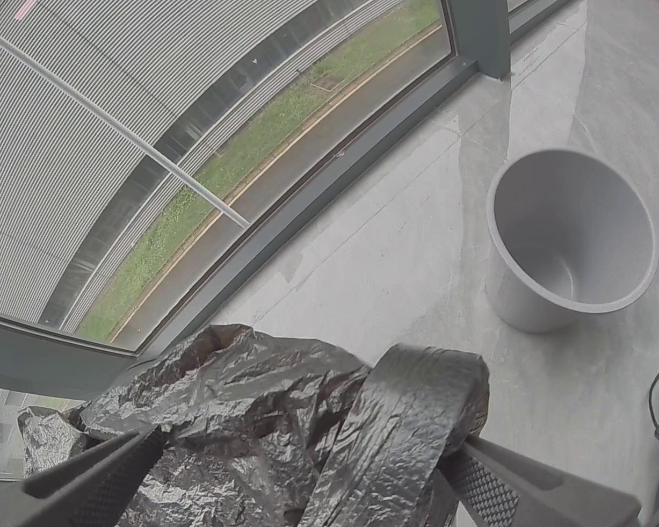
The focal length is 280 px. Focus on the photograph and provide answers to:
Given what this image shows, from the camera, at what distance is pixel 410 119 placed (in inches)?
27.62

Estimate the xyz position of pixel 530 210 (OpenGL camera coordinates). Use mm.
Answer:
(325, 89, -403)

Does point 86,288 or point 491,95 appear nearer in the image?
point 86,288

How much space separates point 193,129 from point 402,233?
1.595 ft

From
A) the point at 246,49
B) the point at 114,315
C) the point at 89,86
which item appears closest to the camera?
the point at 89,86

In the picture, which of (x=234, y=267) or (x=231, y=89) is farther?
(x=234, y=267)

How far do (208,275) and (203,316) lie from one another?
0.119m

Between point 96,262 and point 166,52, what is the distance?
0.465 meters

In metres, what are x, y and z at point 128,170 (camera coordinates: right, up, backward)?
(-0.380, 0.191, -0.443)

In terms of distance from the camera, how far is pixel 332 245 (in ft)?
2.238

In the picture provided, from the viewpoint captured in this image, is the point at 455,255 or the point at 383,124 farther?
the point at 383,124

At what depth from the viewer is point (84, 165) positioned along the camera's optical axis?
0.382 metres

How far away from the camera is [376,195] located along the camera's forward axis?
0.689m

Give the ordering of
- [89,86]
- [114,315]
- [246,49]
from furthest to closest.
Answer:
1. [114,315]
2. [246,49]
3. [89,86]

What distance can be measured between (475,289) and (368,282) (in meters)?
0.220

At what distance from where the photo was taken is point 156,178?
49.1 centimetres

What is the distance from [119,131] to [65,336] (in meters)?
0.573

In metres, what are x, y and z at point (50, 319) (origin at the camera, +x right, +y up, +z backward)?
(-0.701, -0.129, -0.485)

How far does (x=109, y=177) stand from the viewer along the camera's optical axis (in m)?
0.426

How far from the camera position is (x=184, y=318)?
71.6cm

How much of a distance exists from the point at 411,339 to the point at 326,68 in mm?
603

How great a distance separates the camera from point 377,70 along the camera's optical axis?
63.5 centimetres

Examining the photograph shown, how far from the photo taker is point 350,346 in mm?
563
